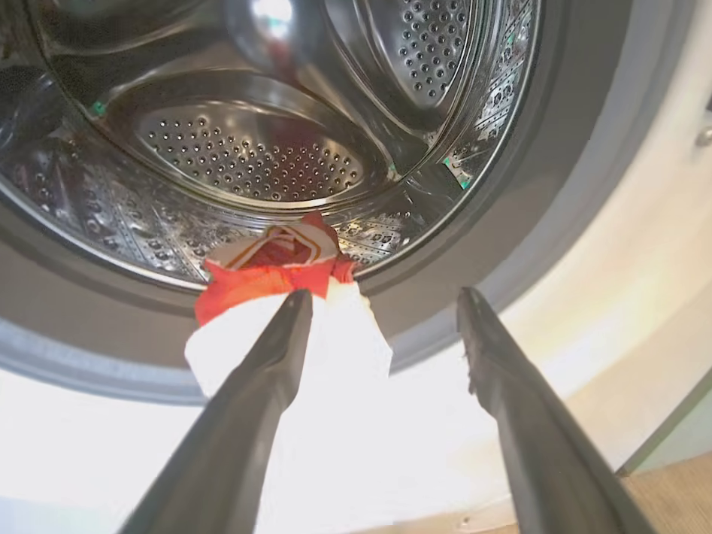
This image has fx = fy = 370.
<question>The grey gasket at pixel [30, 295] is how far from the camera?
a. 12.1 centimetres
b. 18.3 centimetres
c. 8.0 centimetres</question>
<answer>b. 18.3 centimetres</answer>
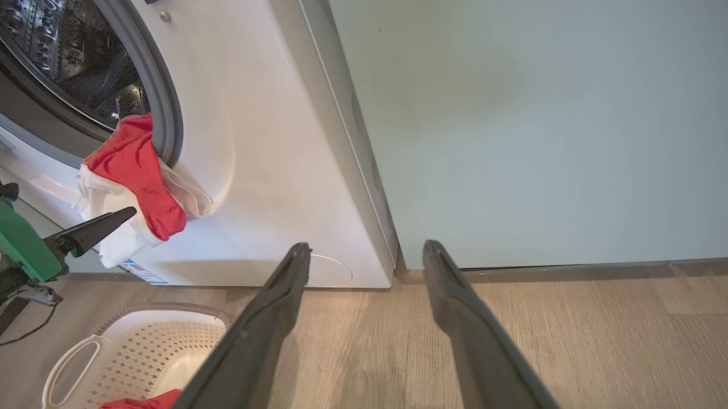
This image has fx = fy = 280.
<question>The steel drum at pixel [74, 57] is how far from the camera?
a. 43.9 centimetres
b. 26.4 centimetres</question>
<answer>a. 43.9 centimetres</answer>
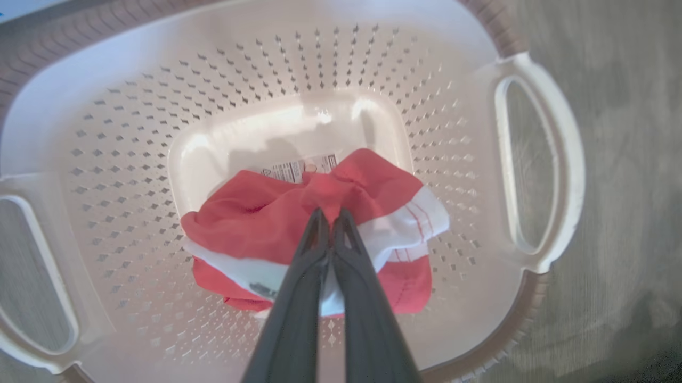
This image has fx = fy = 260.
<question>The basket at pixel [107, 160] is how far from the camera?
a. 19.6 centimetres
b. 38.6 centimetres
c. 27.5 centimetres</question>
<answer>a. 19.6 centimetres</answer>
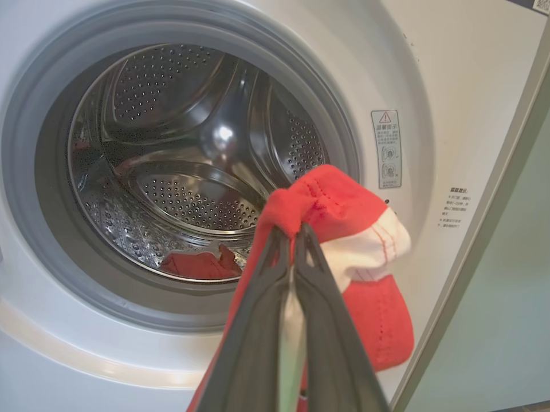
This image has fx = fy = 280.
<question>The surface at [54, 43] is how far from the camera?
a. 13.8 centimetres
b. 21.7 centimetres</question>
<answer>b. 21.7 centimetres</answer>
